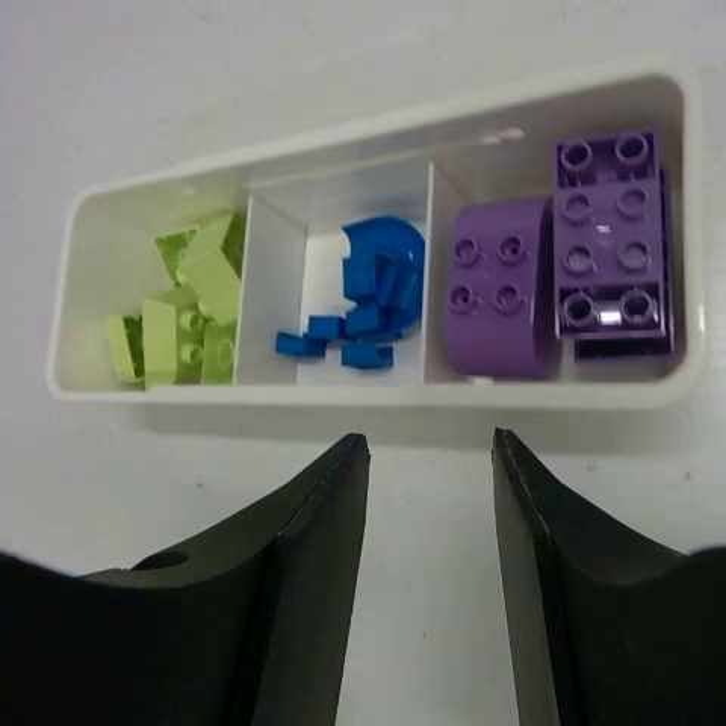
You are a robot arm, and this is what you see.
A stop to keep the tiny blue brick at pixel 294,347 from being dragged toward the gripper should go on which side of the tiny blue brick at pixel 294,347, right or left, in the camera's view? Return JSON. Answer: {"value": "right"}
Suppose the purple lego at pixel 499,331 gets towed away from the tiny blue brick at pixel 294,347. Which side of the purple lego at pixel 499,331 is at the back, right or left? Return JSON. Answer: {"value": "left"}
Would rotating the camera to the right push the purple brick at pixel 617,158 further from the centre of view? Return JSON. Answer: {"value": "no"}
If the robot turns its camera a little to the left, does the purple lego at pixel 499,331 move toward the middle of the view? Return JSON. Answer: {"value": "no"}
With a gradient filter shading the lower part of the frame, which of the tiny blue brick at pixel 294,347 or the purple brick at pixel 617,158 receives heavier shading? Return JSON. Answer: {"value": "the tiny blue brick"}
